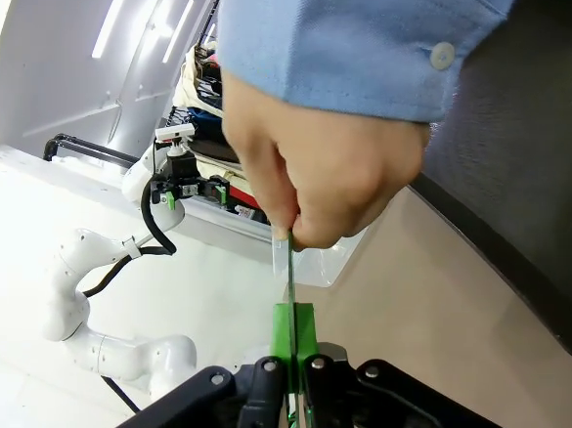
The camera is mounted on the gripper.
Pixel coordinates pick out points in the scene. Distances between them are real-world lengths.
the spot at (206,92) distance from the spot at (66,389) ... 2.57 metres
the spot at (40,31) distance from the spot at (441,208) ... 2.46 metres
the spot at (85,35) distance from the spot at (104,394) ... 2.88 metres
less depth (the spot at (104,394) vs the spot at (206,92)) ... the spot at (206,92)
